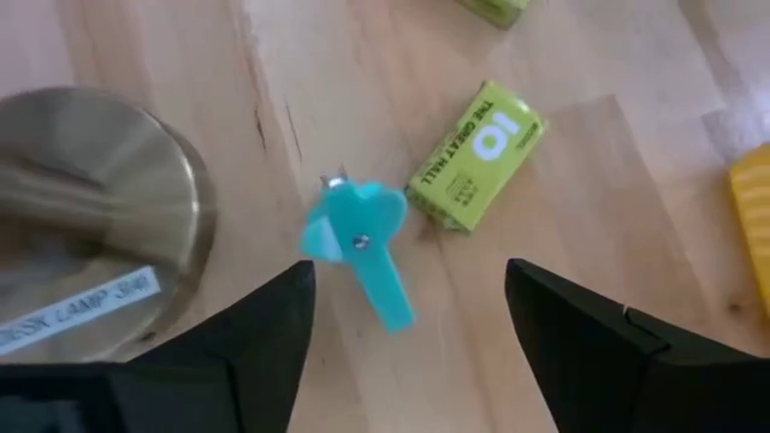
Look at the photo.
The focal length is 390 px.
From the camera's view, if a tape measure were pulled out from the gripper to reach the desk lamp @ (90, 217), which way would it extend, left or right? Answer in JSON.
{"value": "left"}
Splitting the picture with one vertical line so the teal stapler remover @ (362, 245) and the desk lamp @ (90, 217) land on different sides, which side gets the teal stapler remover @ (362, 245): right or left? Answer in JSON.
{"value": "right"}
